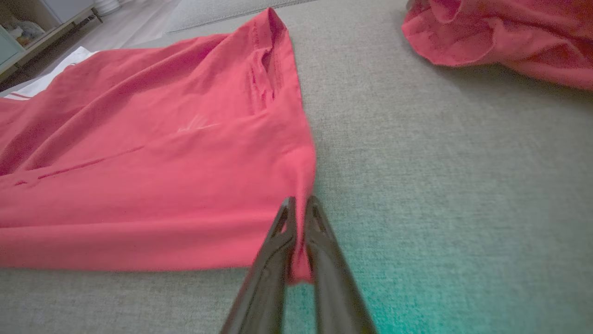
Query: I wonder if the garment at (x=153, y=176) is further away from the camera than pixel (x=262, y=64). Yes or no?
Result: No
Query: Find the depth of pixel (x=113, y=19).
Result: 216.7 centimetres
Query: Tell me the distance from the viewpoint to pixel (x=285, y=109).
Result: 14.2 centimetres
Query: I wonder if pixel (x=104, y=180) is further away from the camera than pixel (x=185, y=239). Yes or no?
Result: Yes
Query: What's the depth to pixel (x=157, y=209)?
Result: 12.6 centimetres
Query: the depth at pixel (x=503, y=121)?
Result: 12.5 centimetres
